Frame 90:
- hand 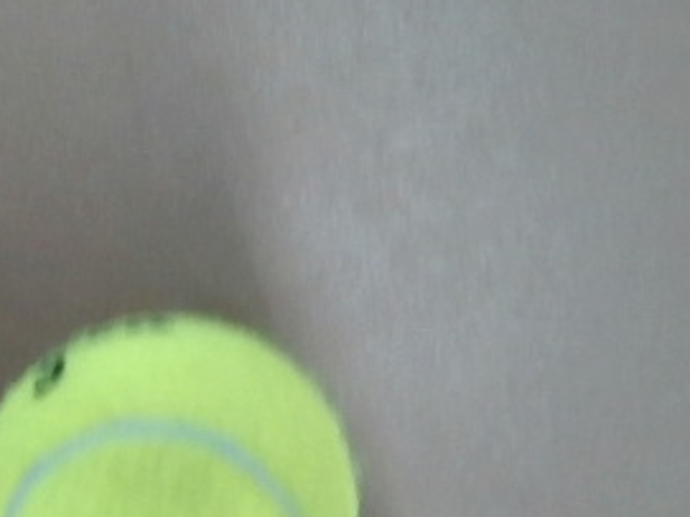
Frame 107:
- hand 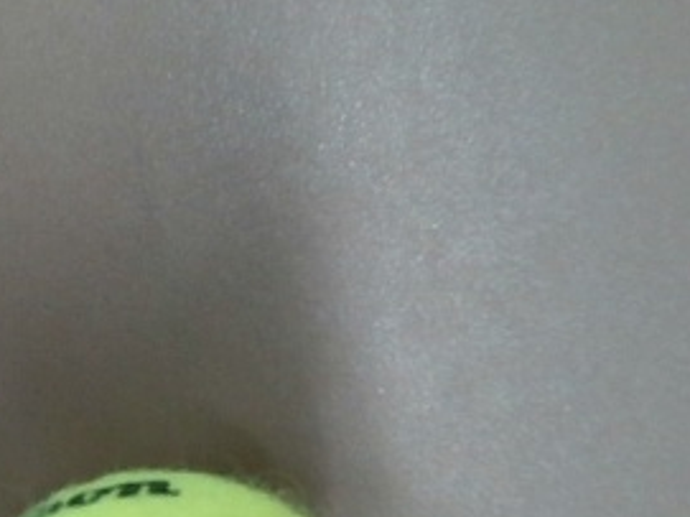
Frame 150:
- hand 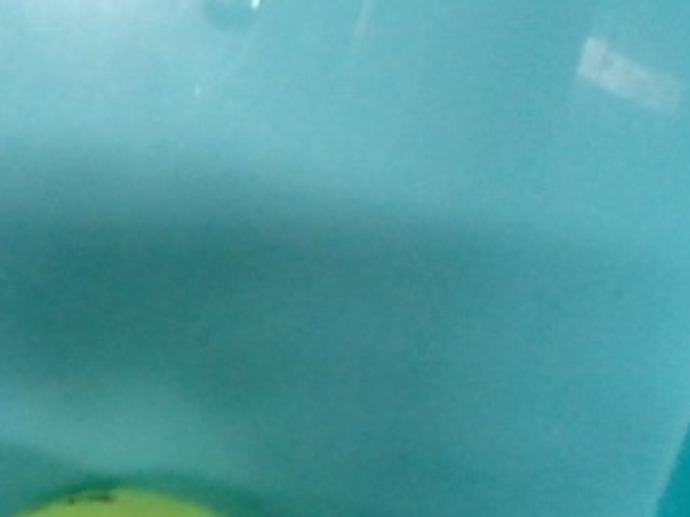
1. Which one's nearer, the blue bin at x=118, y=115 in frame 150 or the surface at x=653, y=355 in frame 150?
blue bin at x=118, y=115 in frame 150
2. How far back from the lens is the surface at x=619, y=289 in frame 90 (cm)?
21.4
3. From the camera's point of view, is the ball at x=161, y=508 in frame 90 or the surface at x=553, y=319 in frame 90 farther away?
surface at x=553, y=319 in frame 90
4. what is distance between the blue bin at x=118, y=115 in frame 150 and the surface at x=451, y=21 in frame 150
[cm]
6.1
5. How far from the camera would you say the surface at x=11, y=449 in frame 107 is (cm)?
16.3
